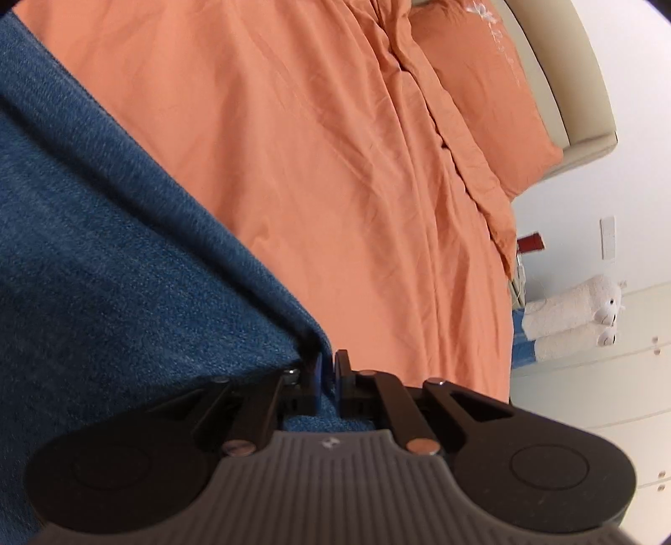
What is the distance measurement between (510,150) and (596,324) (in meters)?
0.925

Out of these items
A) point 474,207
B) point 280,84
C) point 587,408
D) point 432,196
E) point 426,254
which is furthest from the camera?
point 587,408

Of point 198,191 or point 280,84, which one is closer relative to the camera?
point 198,191

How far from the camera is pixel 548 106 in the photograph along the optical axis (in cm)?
73.3

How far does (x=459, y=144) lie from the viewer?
1.825 feet

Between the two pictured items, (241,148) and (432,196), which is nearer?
(241,148)

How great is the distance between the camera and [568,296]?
1.103 meters

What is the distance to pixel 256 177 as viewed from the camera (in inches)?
6.78

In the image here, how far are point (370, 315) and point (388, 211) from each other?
0.098 metres

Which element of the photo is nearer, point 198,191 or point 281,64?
point 198,191

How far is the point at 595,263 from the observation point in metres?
1.173

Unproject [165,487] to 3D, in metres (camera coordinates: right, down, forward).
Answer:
(-0.031, 0.036, 0.040)

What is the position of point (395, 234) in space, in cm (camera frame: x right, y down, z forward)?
(5.1, -4.3, 27.1)

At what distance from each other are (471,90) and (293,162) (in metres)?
0.624

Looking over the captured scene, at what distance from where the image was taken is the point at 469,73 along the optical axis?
55.2cm

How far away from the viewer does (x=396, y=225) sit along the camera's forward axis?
0.281 metres

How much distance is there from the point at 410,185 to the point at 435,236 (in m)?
0.069

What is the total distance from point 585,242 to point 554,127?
0.638m

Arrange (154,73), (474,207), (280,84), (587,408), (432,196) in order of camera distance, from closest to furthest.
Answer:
(154,73) < (280,84) < (432,196) < (474,207) < (587,408)

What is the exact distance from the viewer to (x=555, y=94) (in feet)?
2.285

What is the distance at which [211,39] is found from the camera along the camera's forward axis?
161 millimetres

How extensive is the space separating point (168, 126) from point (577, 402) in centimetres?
188.3

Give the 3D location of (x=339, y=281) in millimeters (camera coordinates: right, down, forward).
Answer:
(1, -1, 212)
